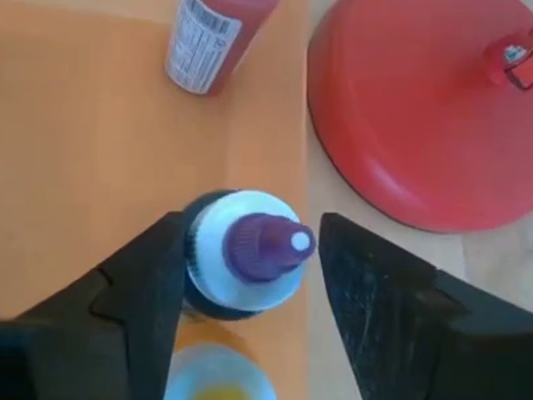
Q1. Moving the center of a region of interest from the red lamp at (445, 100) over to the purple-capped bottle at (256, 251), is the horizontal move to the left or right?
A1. Left

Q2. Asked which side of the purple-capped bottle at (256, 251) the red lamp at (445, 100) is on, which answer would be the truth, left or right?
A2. Right

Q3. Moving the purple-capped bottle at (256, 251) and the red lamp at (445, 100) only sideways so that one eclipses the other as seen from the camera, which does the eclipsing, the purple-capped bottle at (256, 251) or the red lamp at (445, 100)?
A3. The purple-capped bottle

